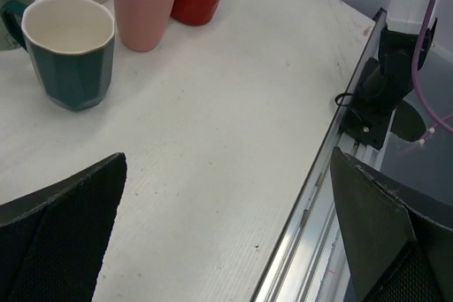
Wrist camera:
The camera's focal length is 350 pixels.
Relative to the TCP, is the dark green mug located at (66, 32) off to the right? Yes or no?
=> No.
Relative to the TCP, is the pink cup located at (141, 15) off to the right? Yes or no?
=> No.
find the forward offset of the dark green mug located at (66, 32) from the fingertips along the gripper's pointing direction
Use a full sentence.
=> Ignoring sideways offset, the dark green mug located at (66, 32) is ahead of the fingertips along the gripper's pointing direction by 22.9 centimetres.
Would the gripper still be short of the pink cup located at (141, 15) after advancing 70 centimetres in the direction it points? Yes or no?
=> No.
